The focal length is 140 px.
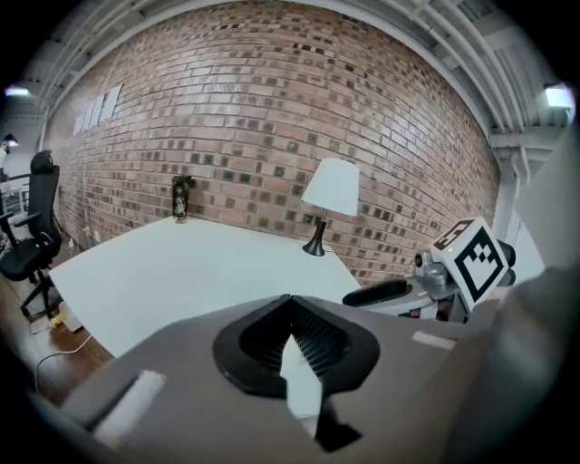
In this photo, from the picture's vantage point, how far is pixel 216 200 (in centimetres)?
59.9

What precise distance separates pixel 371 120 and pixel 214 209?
2.961 ft

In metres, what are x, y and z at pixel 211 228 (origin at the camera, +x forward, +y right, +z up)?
(0.541, -0.337, 0.006)

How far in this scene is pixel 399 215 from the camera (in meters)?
0.67

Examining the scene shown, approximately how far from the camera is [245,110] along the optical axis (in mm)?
486

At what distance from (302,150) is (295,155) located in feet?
0.12

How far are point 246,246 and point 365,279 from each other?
75.2cm

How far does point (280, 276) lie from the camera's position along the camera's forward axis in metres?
0.37

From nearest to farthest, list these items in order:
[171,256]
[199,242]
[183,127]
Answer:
[171,256]
[199,242]
[183,127]

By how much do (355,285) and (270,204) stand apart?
1.572 ft

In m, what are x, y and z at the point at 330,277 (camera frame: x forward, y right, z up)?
(0.414, 0.128, -0.152)

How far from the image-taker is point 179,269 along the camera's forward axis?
0.27 m

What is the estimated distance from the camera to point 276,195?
2.003 ft

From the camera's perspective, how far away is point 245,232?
0.60 meters

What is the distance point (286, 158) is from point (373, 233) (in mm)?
601

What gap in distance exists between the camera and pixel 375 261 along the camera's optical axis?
74.9 cm

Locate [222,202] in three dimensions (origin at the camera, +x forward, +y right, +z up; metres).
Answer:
(0.604, -0.320, 0.132)

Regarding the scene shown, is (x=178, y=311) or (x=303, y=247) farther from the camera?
(x=303, y=247)

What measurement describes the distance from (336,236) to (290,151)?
46.5 cm

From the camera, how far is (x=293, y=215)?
641mm

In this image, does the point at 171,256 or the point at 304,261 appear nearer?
the point at 171,256

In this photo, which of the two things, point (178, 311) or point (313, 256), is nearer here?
point (178, 311)

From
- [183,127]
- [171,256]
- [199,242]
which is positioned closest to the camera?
[171,256]
